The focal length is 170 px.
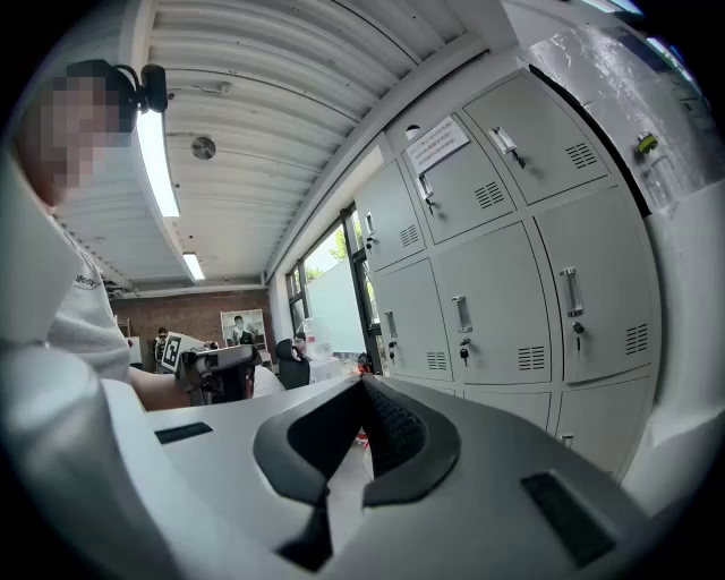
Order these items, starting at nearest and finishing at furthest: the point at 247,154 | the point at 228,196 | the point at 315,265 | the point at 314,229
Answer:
the point at 247,154
the point at 228,196
the point at 314,229
the point at 315,265

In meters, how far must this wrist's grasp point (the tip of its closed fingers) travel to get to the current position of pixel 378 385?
0.020

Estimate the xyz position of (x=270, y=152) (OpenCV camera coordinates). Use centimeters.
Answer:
(-91.5, -137.9, 127.3)

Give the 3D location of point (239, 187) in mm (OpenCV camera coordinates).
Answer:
(-1443, -1231, 1550)

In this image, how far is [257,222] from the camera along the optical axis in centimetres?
230.2

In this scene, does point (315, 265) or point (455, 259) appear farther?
point (315, 265)

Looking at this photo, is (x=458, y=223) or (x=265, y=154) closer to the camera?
(x=458, y=223)

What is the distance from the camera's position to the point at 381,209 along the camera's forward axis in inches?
26.91

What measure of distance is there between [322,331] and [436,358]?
1.363m

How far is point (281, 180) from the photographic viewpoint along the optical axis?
168.7 cm

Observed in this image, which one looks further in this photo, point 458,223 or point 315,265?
point 315,265

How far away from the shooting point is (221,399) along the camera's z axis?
22.3cm

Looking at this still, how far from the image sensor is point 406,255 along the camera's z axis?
0.612 meters

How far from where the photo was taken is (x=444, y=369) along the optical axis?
1.689 feet

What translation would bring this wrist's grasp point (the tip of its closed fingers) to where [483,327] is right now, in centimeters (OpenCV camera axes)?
(34.4, 4.5, 31.7)

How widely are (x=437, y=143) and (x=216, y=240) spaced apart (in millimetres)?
3358

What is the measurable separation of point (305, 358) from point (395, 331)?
84.5cm

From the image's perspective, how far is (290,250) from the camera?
9.635 feet

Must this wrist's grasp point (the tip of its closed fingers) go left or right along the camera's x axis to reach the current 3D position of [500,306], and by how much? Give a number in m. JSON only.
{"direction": "right", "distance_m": 0.370}

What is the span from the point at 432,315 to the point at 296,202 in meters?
2.378

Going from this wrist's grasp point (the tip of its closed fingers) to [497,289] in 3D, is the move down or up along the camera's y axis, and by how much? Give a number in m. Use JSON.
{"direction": "up", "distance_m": 0.063}

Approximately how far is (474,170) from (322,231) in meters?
2.394

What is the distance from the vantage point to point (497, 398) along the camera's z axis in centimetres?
37.9

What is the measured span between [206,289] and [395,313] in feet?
15.788

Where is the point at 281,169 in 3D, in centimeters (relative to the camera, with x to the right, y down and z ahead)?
(-89.5, -135.0, 152.5)

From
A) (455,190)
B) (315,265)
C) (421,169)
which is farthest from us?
(315,265)

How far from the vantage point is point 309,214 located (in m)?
2.170
